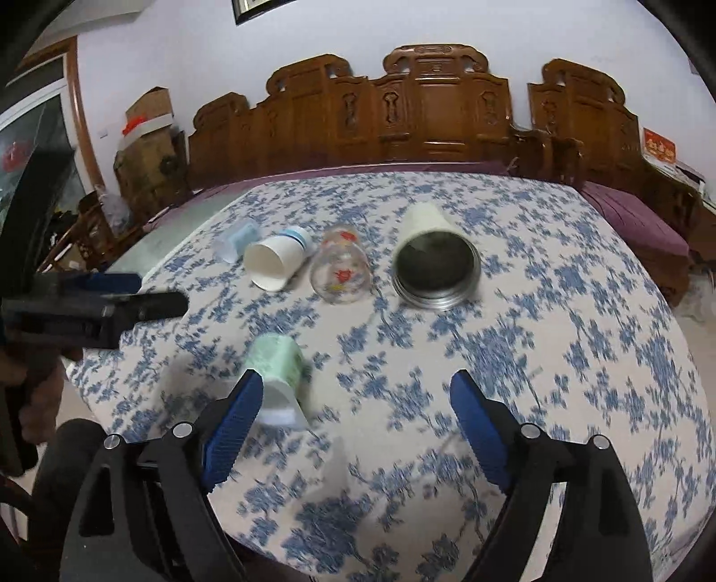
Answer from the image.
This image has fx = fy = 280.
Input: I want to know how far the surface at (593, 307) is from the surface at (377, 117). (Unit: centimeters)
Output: Looks like 133.3 centimeters.
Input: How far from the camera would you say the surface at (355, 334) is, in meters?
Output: It's about 0.278 meters away.
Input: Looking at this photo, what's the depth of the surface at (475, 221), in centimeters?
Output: Looks like 42.7 centimeters.
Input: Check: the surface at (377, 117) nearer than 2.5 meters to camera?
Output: Yes
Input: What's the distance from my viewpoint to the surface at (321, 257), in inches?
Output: It's about 11.6 inches away.
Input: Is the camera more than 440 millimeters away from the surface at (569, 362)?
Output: No
